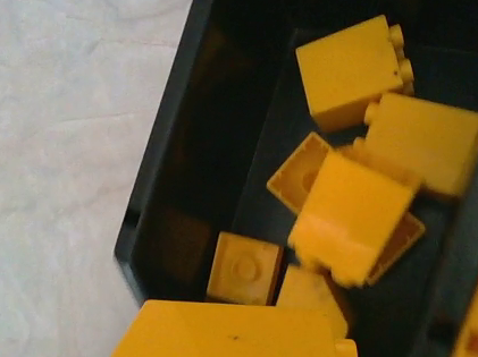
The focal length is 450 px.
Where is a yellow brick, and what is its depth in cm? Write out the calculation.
Position in the image: (354, 65)
Edges: (305, 94), (402, 57)
Apparent span = √((402 − 305)² + (94 − 57)²) = 104 px
True span ≈ 4.1 cm
Depth = focal length × true span / apparent span = 450 × 4.1 / 104 = 17.7 cm
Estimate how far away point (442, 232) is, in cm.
19.3
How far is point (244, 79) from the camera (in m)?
0.202
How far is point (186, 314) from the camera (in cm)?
8.7
